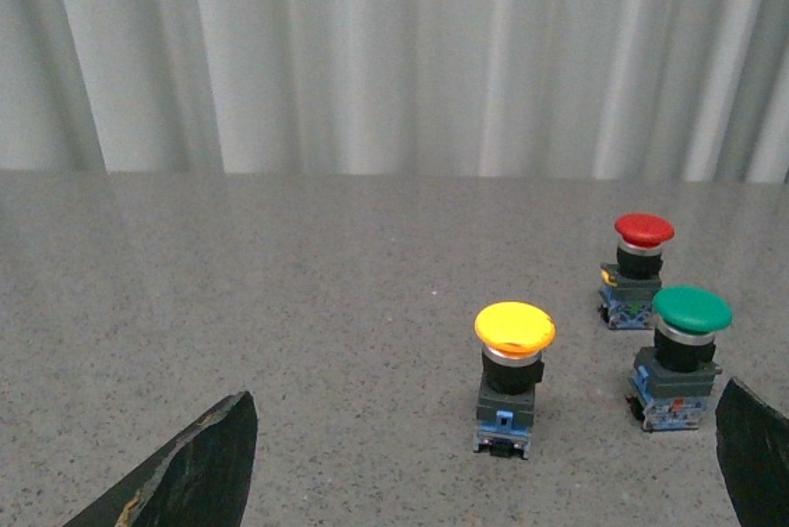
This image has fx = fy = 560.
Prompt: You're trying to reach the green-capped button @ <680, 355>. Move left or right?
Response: right

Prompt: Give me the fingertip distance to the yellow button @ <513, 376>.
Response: around 16.9 cm

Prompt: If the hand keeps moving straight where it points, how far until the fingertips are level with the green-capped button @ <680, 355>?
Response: around 15.0 cm

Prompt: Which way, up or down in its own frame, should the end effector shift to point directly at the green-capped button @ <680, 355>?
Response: down

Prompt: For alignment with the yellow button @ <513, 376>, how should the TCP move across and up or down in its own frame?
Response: 3.2 cm right, 10.3 cm down

